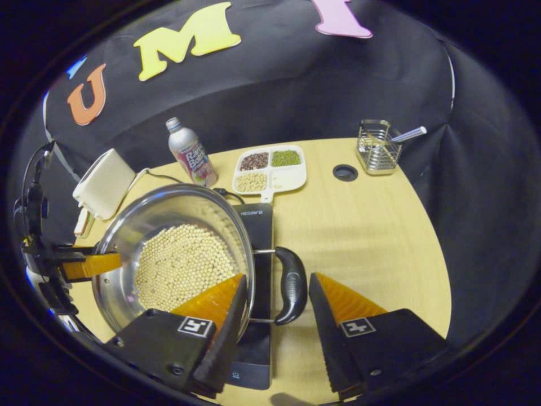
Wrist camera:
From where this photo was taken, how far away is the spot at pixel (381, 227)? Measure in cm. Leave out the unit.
26

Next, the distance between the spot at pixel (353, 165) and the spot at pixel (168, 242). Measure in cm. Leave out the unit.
39

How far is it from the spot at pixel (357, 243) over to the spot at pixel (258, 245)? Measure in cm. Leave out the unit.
15

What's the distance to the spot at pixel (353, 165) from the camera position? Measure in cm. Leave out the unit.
36

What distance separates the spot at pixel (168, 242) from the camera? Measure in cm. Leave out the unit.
25

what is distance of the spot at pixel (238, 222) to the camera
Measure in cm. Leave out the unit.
17

